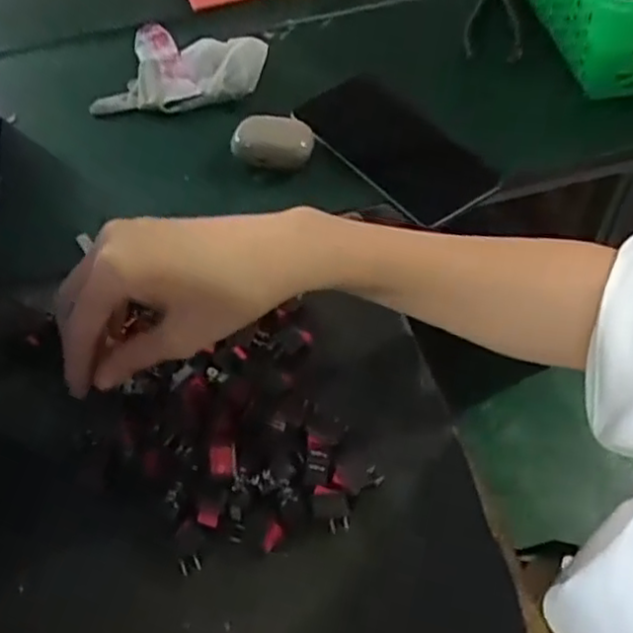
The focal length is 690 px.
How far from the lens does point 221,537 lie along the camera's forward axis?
34.4 centimetres

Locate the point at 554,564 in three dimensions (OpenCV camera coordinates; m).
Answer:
(0.179, 0.187, 0.526)

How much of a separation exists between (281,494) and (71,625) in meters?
0.121

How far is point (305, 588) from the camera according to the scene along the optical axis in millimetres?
332

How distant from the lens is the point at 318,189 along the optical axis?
51.2cm

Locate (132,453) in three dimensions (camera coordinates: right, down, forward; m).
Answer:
(-0.098, 0.073, 0.362)

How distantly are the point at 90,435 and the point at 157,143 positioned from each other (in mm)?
249

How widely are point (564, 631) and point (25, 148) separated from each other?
1.616 feet

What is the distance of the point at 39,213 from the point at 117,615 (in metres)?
0.298

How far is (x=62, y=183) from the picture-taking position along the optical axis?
51.8 cm

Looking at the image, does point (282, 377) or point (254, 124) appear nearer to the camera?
point (282, 377)

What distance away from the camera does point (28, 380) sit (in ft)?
1.286

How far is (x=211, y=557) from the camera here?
34.0cm

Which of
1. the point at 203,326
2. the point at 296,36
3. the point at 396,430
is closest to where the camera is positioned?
the point at 203,326

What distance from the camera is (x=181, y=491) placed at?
0.348m

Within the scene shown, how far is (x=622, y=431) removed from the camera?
321 millimetres

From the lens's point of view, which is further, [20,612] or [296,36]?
[296,36]

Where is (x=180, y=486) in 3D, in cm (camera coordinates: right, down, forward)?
(-7.0, 8.7, 34.8)

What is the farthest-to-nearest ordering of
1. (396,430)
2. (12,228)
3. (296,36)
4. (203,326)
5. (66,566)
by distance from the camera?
(296,36) > (12,228) > (396,430) > (66,566) > (203,326)

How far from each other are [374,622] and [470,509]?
0.250 feet

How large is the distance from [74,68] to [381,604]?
1.632 feet

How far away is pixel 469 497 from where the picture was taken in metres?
0.360

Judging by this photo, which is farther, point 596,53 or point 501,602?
point 596,53
